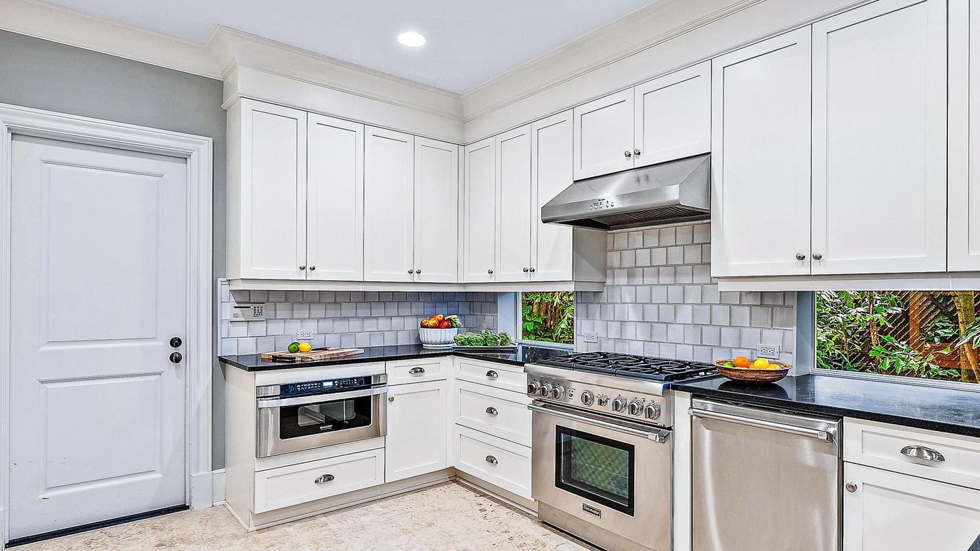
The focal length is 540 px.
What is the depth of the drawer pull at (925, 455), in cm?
177.5
